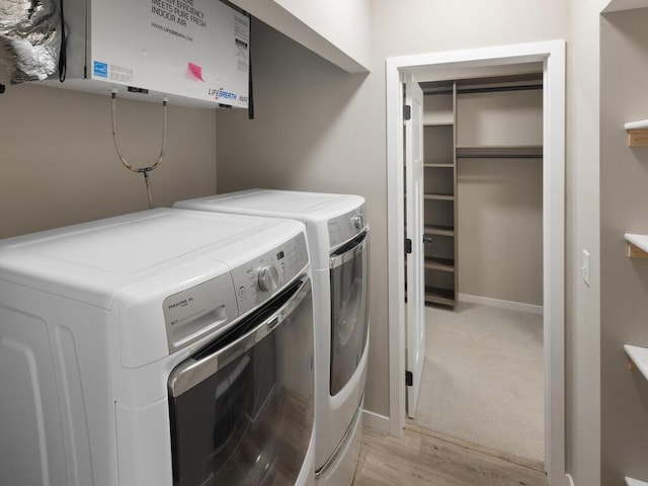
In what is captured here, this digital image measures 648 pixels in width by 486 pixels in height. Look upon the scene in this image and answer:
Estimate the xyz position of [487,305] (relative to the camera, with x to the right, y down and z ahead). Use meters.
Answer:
(1.68, 0.64, 4.07)

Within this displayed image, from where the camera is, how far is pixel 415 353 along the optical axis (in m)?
2.42

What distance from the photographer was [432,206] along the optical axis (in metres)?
4.16

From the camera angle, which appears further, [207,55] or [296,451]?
[207,55]

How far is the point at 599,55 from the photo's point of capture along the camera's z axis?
1317mm

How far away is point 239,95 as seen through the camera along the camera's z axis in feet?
5.42

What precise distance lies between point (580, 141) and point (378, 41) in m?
1.07

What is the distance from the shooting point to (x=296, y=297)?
1.05m

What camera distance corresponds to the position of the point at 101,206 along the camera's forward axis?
1.64m

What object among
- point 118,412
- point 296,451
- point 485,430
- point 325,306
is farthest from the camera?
point 485,430

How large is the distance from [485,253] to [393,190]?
7.73 feet

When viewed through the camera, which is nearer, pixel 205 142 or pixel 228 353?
pixel 228 353

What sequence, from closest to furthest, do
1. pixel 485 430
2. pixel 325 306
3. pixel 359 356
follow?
pixel 325 306, pixel 359 356, pixel 485 430

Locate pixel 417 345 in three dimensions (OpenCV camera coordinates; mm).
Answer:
(603, 662, 2543)

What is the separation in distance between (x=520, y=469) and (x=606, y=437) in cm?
74

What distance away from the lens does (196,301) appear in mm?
710

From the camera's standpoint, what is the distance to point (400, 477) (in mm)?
1938

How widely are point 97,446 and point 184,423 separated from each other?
0.14m

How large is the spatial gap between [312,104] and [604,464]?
2040 millimetres

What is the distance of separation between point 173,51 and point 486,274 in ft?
11.9

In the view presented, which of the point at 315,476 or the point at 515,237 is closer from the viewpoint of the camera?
the point at 315,476

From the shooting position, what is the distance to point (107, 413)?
0.65m

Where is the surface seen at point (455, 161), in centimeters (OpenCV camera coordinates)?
(124, -77, 375)
